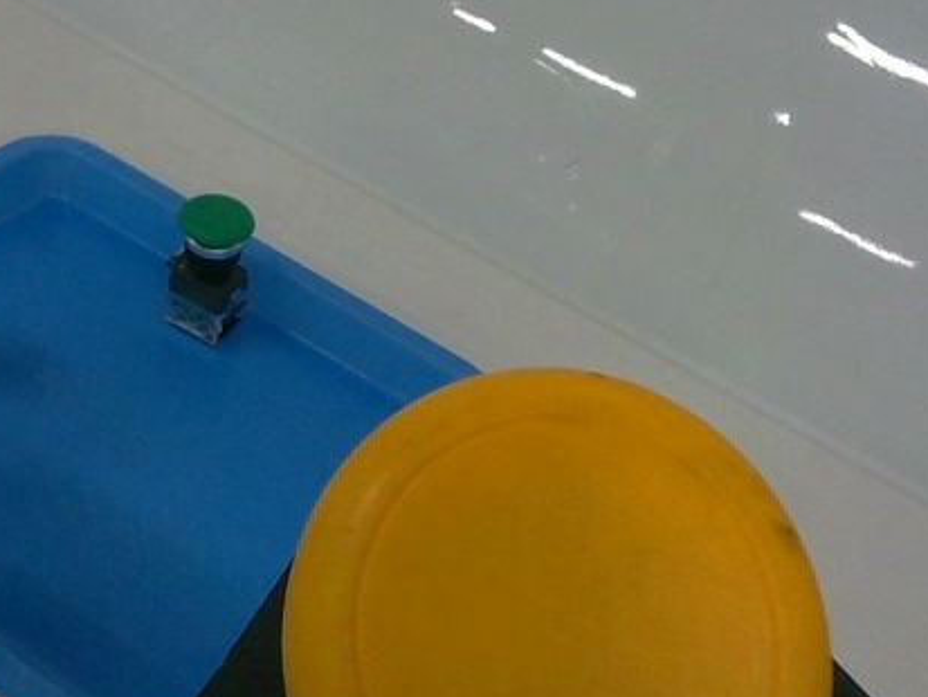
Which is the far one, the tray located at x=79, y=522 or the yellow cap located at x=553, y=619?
Probably the tray.

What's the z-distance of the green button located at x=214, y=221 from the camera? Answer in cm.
The green button located at x=214, y=221 sits about 44.0 cm away.

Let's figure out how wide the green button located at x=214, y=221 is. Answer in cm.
Just about 3.7 cm.

